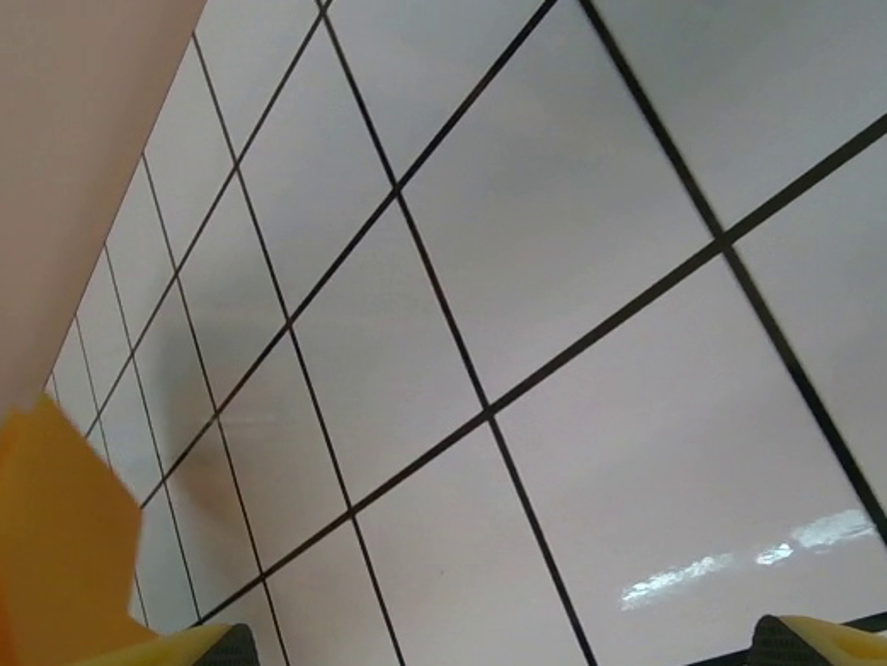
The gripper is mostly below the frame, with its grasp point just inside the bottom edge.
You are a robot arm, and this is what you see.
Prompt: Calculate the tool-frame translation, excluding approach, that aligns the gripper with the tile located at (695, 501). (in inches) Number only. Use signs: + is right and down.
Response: 2.2, 1.4

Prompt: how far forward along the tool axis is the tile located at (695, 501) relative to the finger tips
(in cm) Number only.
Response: 8.8

